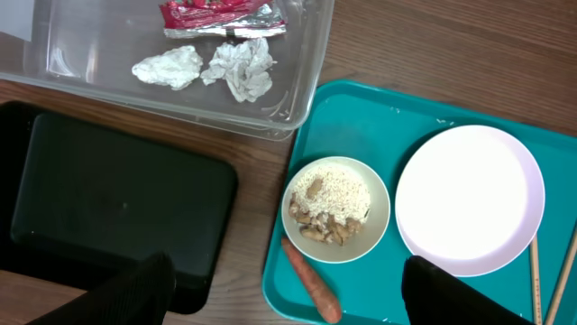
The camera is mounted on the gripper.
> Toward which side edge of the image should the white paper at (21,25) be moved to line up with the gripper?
right
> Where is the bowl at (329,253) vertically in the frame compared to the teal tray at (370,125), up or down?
down
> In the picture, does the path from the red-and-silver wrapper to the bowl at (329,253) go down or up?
down
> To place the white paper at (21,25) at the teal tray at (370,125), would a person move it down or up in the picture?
down
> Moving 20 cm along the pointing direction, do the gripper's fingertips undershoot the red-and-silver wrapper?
yes
